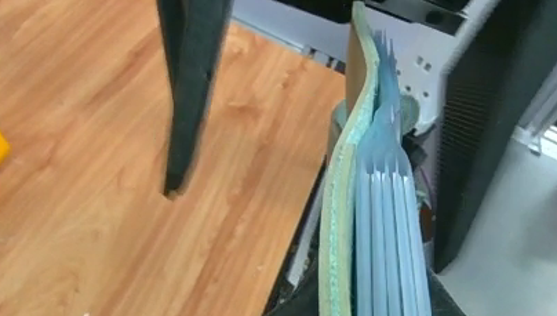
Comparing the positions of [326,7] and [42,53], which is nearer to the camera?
[326,7]

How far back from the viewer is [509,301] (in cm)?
66.7

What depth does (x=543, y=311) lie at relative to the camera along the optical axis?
2.210 feet

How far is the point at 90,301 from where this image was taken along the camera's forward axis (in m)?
0.541

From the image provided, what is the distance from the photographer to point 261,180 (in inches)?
27.14

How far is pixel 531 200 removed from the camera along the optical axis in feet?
2.647

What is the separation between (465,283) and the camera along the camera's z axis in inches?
26.34

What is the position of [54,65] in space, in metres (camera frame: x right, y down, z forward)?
(-0.242, -0.101, 0.719)

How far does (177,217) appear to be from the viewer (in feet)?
2.051

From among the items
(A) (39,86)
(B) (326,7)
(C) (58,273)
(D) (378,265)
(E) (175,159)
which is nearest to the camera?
(D) (378,265)

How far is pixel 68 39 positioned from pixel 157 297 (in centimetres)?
35.3

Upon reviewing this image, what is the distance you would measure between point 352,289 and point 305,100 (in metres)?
0.724

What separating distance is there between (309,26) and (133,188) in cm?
42.4

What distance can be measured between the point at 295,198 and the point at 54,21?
13.98 inches

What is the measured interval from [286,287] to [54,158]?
0.261 metres

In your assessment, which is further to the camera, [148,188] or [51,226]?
[148,188]

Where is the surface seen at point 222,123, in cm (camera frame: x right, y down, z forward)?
(-6.2, -4.0, 73.2)

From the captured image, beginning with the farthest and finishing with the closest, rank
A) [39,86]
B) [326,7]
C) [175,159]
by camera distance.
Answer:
[39,86]
[326,7]
[175,159]

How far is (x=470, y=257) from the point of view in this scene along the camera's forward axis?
2.292ft

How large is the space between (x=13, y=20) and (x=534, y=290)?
0.693 meters

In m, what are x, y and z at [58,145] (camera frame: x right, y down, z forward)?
(-0.215, -0.011, 0.645)

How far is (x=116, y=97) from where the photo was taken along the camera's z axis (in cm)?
71.3

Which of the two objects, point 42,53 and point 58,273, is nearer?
point 58,273
